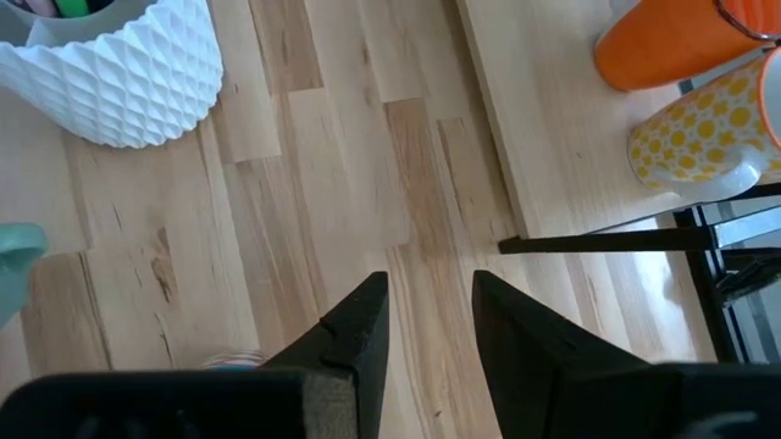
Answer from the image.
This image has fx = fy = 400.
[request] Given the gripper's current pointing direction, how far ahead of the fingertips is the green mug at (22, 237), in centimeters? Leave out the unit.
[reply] 8.0
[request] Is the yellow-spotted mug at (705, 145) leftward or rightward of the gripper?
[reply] right
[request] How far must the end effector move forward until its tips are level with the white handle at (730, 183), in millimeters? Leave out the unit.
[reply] 171
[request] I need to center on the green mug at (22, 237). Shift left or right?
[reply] left
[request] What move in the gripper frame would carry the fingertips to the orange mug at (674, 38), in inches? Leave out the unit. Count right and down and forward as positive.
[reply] [+6.9, -3.1, +7.7]
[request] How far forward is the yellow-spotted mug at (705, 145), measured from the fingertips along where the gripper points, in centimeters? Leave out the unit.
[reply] 17.4
